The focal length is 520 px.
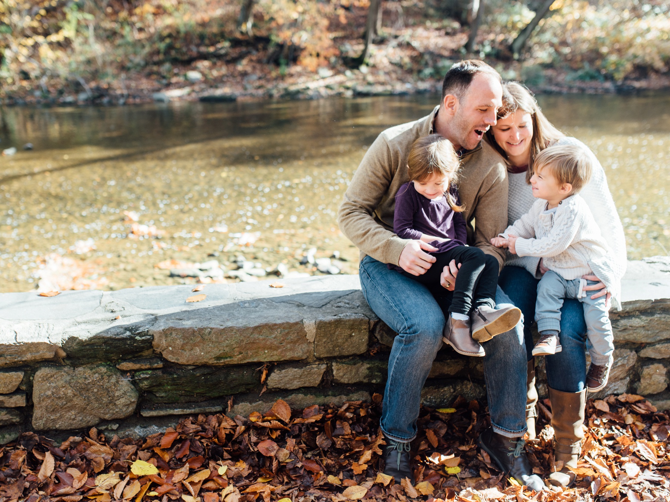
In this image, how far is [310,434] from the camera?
2348 mm

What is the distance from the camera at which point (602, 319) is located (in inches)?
87.8

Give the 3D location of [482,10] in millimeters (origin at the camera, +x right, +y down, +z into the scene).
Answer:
(4531, -7424, 16238)

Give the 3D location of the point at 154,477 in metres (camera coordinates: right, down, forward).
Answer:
(-0.73, 0.92, 2.11)

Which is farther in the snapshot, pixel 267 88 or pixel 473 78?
pixel 267 88

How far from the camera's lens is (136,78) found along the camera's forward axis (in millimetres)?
15610

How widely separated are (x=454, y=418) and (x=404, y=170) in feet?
3.99

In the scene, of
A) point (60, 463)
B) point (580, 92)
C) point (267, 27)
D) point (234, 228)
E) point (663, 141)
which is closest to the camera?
point (60, 463)

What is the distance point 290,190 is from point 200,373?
4.15 meters

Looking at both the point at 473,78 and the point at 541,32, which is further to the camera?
the point at 541,32

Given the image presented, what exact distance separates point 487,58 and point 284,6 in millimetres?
6894

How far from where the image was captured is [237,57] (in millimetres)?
16886

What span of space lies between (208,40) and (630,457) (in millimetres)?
18202

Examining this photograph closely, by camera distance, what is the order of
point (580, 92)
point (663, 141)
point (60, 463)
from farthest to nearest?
point (580, 92), point (663, 141), point (60, 463)

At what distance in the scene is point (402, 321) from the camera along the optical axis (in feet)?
7.15

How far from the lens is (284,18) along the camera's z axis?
16288 mm

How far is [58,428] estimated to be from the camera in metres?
2.24

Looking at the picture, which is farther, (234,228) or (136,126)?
(136,126)

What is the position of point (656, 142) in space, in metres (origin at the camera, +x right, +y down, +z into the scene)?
(4.94, -1.67, 8.13)

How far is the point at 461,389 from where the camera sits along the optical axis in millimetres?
2566

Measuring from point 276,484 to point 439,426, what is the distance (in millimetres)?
806

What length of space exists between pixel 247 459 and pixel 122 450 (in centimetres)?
54

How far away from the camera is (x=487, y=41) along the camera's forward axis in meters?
18.4
